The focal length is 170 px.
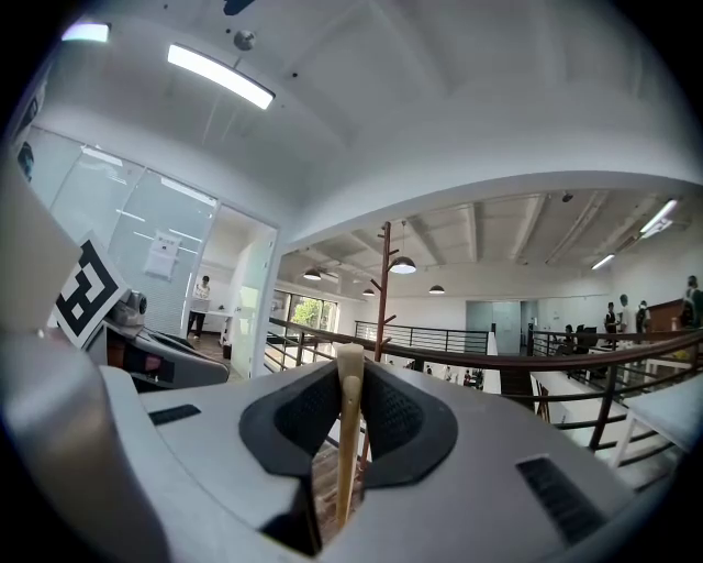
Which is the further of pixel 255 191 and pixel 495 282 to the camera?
pixel 495 282

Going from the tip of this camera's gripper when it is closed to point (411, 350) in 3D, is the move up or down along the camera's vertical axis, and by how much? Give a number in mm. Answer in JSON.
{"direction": "down", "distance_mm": 435}

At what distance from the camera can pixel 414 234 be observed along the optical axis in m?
4.467

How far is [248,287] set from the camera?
104.25 inches

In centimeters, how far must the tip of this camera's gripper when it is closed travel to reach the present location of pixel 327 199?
243.9

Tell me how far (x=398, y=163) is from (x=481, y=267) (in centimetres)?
561.3

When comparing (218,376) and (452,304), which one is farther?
(452,304)

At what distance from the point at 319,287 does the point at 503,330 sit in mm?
7097

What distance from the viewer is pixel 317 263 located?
21.039ft

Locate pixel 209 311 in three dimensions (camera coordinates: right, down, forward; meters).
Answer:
(-3.492, 0.775, 3.212)

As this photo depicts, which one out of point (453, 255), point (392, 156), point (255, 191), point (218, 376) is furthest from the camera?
point (453, 255)

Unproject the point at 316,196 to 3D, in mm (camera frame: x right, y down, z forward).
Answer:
(-592, -1325, 2441)

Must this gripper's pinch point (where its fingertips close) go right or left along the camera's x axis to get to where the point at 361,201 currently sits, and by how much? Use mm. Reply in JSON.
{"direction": "right", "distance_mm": 93}

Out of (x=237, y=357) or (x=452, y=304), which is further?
(x=452, y=304)

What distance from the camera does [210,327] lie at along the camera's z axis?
3671 mm

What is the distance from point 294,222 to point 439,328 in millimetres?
6057

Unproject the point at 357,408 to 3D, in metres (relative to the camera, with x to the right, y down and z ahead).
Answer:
(0.002, 0.079, 0.086)

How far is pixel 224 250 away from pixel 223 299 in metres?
1.365

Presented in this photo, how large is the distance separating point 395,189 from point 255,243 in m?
2.842

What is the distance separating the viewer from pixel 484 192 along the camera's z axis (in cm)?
104.3

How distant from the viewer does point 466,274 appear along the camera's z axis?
216.19 inches

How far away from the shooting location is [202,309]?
3.085m

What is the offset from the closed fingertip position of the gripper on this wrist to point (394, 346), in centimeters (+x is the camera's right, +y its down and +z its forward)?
(30.5, 44.0, 103.9)

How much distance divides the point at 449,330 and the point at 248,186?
23.142ft

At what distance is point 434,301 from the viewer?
617.4 centimetres

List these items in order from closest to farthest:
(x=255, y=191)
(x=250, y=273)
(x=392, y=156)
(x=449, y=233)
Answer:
(x=392, y=156), (x=255, y=191), (x=250, y=273), (x=449, y=233)

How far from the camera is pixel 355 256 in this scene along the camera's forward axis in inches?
248.42
